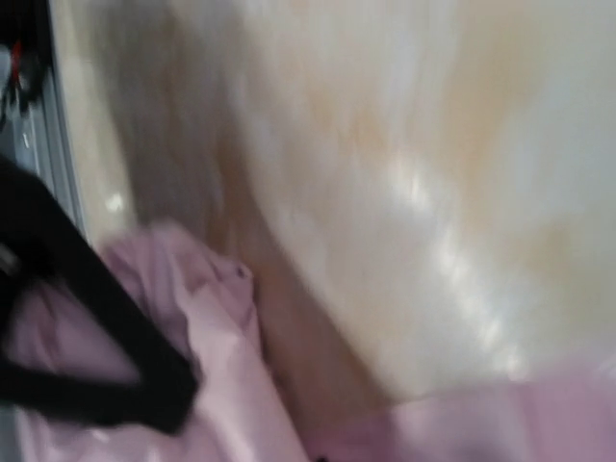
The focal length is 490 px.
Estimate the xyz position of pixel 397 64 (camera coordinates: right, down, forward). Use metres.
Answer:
(0.023, -0.041, 0.116)

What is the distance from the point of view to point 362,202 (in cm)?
12.5

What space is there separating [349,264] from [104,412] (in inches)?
3.04

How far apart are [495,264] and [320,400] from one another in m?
0.07

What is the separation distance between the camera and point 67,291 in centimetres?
13.6

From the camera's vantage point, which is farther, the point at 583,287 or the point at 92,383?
the point at 92,383

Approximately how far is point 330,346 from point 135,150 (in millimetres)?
146

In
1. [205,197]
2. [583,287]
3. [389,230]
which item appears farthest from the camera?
[205,197]

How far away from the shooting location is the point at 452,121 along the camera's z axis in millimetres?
105

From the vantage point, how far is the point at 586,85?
0.08 metres

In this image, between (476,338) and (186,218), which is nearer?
(476,338)

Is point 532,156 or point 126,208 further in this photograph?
point 126,208

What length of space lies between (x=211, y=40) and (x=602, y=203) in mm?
147

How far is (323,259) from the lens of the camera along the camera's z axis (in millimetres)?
135

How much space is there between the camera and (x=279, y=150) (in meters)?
0.15

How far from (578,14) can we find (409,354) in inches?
3.27

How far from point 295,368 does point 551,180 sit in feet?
0.30

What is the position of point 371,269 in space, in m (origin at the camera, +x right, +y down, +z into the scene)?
(0.017, 0.009, 0.123)

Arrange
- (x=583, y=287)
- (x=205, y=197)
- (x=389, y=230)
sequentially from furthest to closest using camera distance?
(x=205, y=197), (x=389, y=230), (x=583, y=287)

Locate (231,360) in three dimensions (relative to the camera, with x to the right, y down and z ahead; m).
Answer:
(-0.020, 0.035, 0.131)

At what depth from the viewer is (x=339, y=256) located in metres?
0.13

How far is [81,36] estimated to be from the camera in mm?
299

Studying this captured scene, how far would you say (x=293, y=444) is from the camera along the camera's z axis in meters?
0.12
